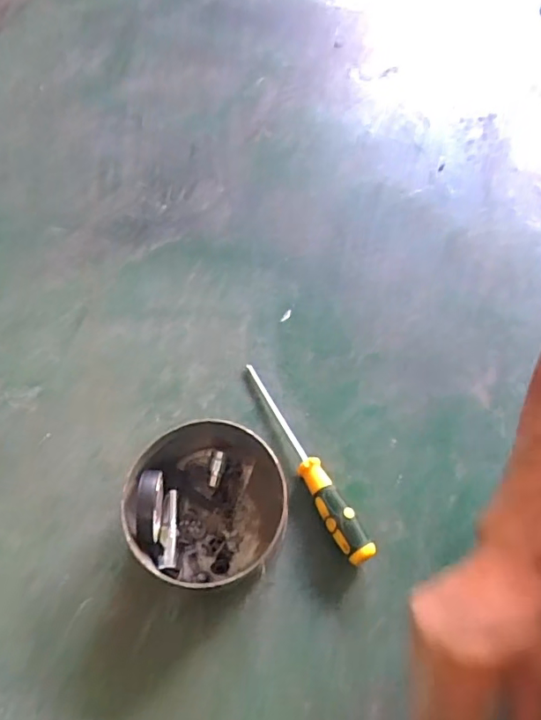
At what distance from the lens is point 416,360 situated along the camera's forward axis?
0.63 metres

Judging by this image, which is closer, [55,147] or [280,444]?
[280,444]

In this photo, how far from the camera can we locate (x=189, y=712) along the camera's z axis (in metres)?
0.46

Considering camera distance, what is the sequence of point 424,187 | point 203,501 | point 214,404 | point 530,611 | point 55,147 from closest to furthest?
point 530,611
point 203,501
point 214,404
point 424,187
point 55,147

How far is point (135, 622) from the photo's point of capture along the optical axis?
503mm

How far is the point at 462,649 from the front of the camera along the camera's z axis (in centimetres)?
30.4

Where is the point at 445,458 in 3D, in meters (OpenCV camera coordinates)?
(0.190, 0.107, 0.573)

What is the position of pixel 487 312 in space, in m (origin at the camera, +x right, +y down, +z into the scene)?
(0.269, -0.058, 0.651)

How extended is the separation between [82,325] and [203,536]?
32.8cm

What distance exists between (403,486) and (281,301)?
0.900 ft

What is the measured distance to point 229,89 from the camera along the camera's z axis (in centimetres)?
103.2

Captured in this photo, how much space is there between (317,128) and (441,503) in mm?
584

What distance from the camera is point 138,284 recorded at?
2.300 feet

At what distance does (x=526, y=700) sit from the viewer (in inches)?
12.29

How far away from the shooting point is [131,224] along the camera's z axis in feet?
2.51

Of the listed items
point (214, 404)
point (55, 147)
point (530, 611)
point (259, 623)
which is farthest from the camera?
point (55, 147)

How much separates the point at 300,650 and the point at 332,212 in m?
0.53

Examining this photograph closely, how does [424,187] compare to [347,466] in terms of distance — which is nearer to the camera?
[347,466]

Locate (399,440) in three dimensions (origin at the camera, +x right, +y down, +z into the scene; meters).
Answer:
(0.142, 0.089, 0.580)

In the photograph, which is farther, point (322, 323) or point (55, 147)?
point (55, 147)

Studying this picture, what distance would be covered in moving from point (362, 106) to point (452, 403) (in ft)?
1.66

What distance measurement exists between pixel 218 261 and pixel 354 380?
9.72 inches

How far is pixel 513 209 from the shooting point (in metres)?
0.73
